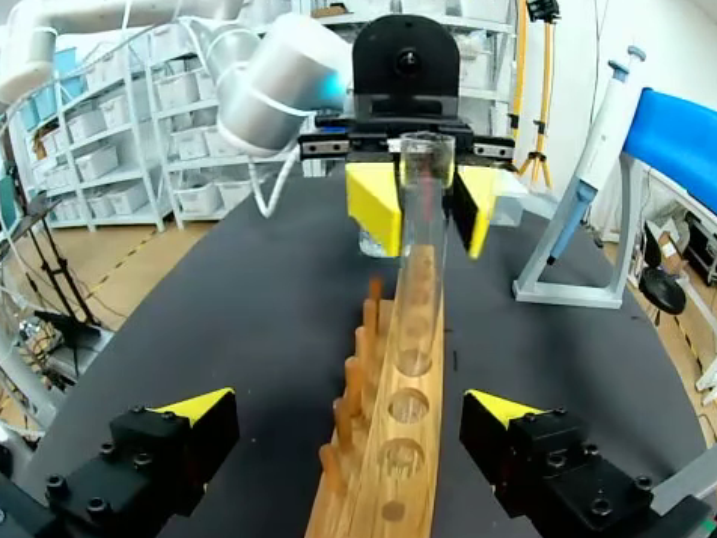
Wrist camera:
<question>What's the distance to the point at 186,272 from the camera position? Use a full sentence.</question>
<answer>The point at 186,272 has a depth from the camera of 41.6 cm.</answer>
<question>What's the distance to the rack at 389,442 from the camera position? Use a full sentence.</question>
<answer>The distance between the camera and the rack at 389,442 comes out to 13.4 cm.</answer>
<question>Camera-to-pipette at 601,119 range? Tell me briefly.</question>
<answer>The scene depth at the pipette at 601,119 is 18.7 cm.</answer>
